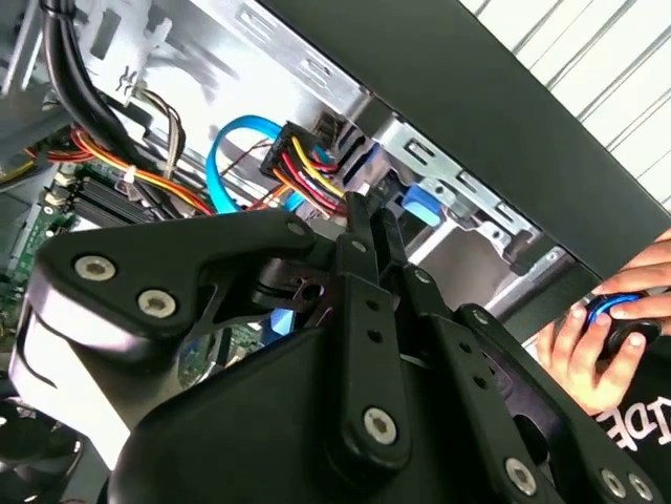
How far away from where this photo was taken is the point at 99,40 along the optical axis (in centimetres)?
22.4

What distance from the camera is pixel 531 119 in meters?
0.141

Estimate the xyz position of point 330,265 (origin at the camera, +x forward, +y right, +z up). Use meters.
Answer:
(0.116, -0.001, -0.004)

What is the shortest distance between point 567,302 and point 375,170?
105 mm

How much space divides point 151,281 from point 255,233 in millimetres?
33

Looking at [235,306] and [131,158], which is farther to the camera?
[131,158]

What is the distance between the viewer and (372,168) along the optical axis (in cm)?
19.1

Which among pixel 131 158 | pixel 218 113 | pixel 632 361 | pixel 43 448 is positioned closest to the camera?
pixel 131 158

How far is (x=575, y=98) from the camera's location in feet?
1.022

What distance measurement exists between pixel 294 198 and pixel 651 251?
1.080ft

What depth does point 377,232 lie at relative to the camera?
5.95 inches

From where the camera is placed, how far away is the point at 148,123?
305 millimetres

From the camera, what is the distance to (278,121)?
1.018 feet

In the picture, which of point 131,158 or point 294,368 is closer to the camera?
point 294,368

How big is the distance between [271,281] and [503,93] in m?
0.098

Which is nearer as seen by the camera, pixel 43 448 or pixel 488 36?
pixel 488 36

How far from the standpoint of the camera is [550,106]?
139mm

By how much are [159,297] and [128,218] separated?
0.292 metres

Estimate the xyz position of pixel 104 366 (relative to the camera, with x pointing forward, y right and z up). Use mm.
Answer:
(68, -38, -19)

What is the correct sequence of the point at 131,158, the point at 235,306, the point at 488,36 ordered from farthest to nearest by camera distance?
1. the point at 131,158
2. the point at 488,36
3. the point at 235,306

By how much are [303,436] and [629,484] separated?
65mm

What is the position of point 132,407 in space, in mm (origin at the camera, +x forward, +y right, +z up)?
(65, -32, -25)

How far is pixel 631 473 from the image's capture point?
0.272 ft
